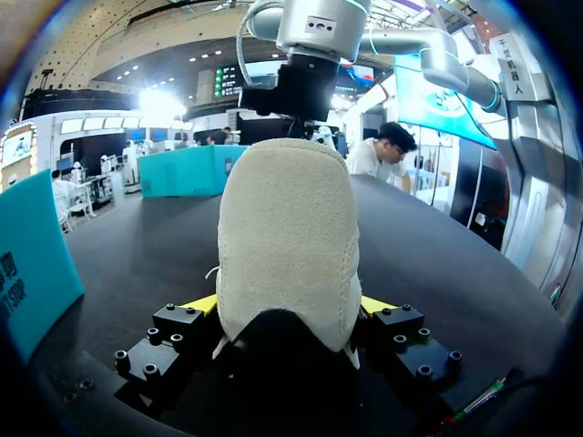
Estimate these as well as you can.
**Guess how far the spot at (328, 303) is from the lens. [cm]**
6.7 cm, roughly.

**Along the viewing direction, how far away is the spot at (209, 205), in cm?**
That's 41.4 cm.

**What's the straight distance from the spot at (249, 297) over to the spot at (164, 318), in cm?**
It comes to 4.0 cm.

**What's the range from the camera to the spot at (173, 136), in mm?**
About 4758 mm.

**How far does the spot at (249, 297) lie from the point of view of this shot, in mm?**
Roughly 69 mm from the viewpoint.

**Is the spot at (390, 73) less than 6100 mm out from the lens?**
yes

